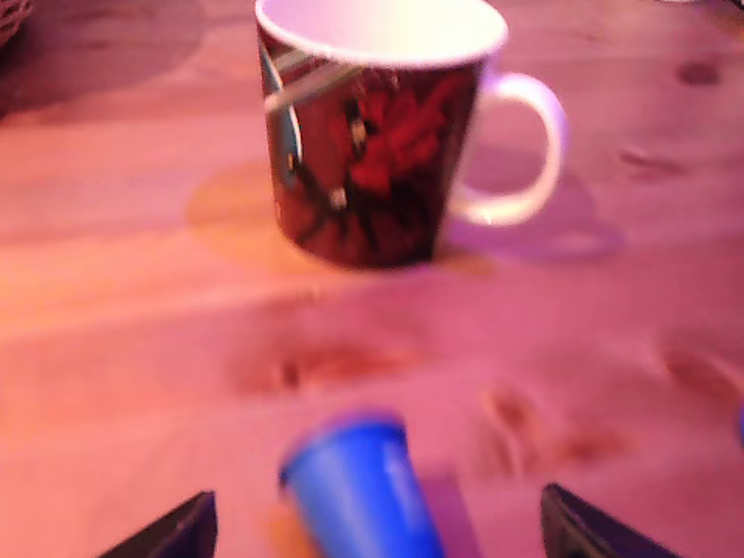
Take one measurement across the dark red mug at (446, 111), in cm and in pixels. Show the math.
True span ≈ 9.3 cm
Edge pixels: (267, 128), (558, 102)
Span in pixels = √((558 - 267)² + (128 - 102)²) = 292 px
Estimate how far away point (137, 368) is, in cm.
21.3
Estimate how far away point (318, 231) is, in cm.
25.0
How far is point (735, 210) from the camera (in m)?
0.308
